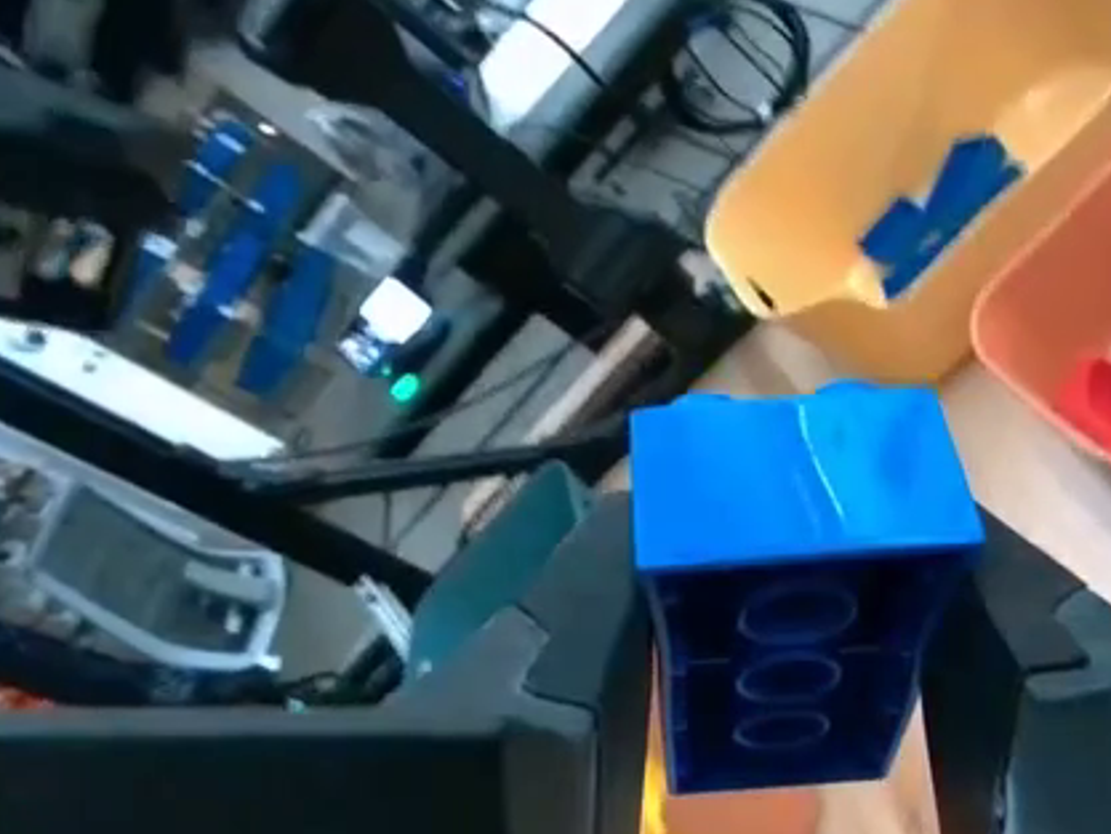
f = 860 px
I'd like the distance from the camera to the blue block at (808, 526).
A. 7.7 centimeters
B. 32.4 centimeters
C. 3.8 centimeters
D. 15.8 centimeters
A
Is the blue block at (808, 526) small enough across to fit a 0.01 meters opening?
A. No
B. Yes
A
